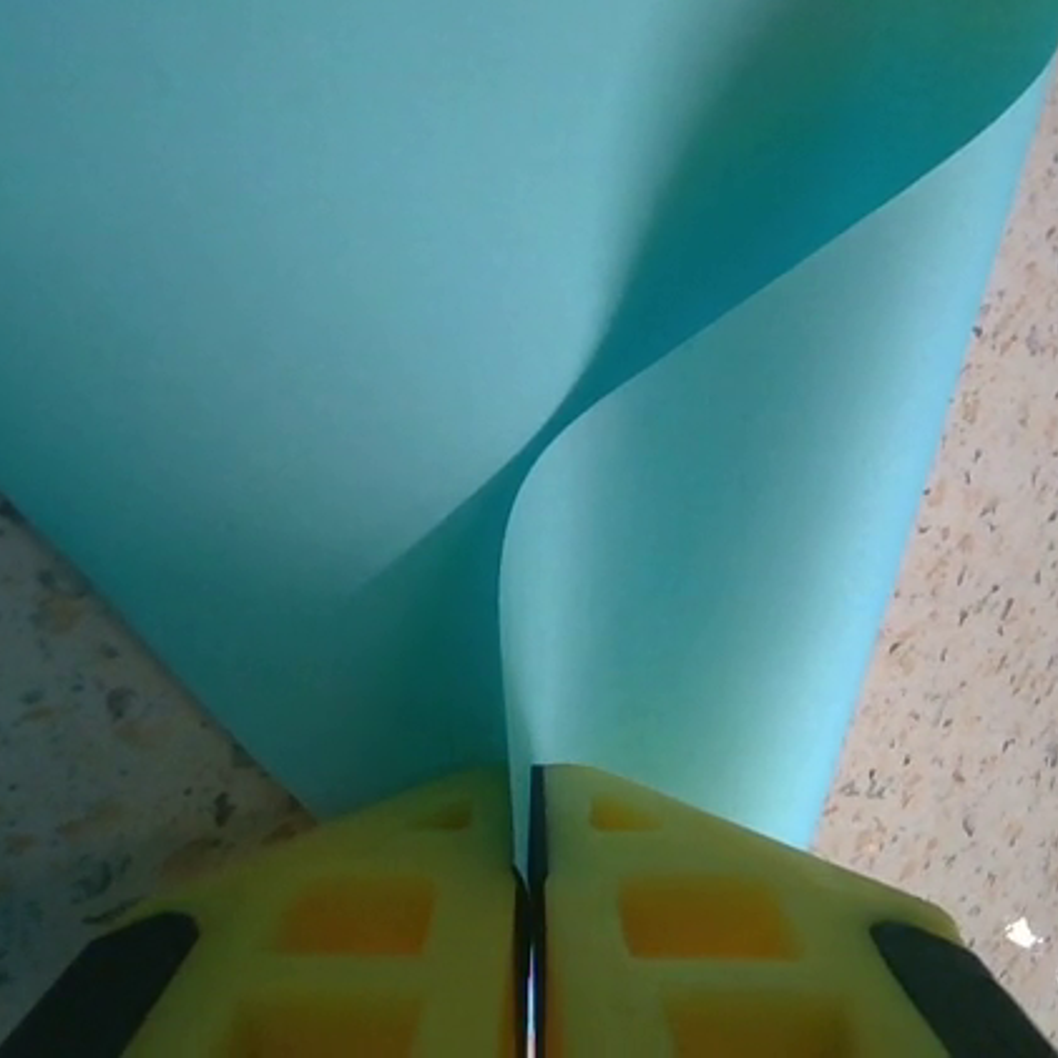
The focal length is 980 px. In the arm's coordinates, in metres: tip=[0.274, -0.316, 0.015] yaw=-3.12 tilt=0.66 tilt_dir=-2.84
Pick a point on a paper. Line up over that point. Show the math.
Paper: at (443, 265)
Going straight down, the gripper lands at: (509, 793)
Offset right in the picture ≈ -0.006 m
Offset up in the picture ≈ 0.051 m
Picture right, in the arm's axes = (cos(yaw), sin(yaw)) = (cos(-3.12), sin(-3.12)) = (-1.000, -0.022)
Picture up, in the arm's axes = (-sin(yaw), cos(yaw)) = (0.022, -1.000)
Move = offset right × picture right + offset up × picture up = -0.006 × (-1.000, -0.022) + 0.051 × (0.022, -1.000) = (0.007, -0.051) m
Goal = tip + move = (0.274, -0.316) + (0.007, -0.051) = (0.281, -0.367) m
Distance to move = √(0.007² + (-0.051)²) = 0.051 m
Already lined up (within 0.02 m)? 0.051 ≥ 0.02, so no
